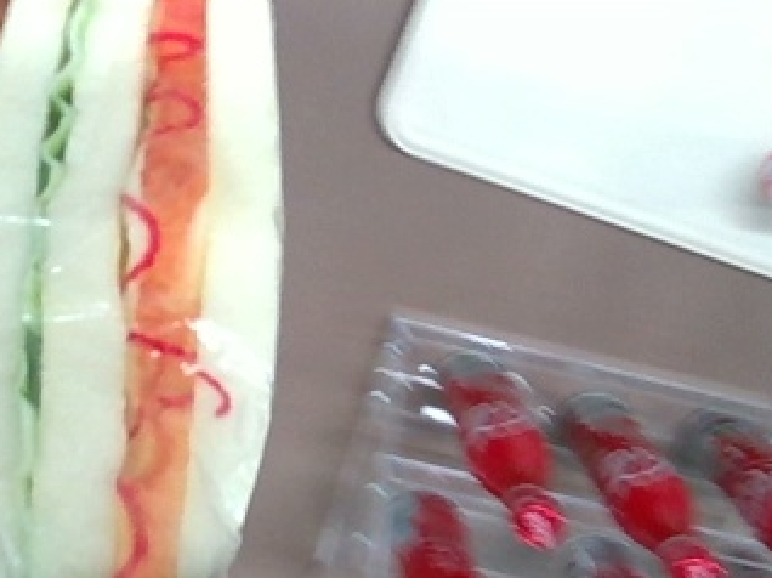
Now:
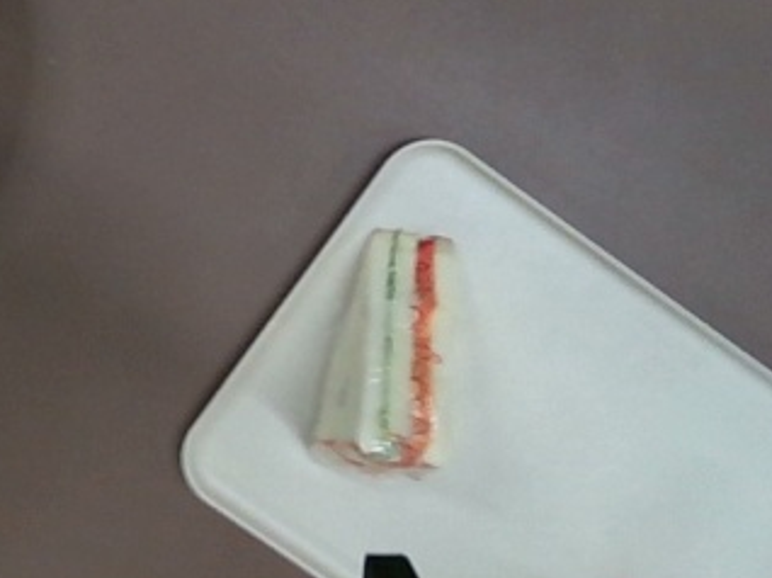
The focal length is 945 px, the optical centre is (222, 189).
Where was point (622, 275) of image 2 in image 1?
out of view
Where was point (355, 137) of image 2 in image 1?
out of view
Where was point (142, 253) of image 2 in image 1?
out of view
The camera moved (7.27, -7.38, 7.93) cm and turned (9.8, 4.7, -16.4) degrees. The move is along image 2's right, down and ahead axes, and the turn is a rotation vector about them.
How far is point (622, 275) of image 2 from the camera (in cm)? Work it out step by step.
Same point in image 1: out of view, so can't triangulate
Estimated depth ≈ 56.3 cm
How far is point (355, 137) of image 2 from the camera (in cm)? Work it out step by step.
Same point in image 1: out of view, so can't triangulate
Estimated depth ≈ 56.4 cm
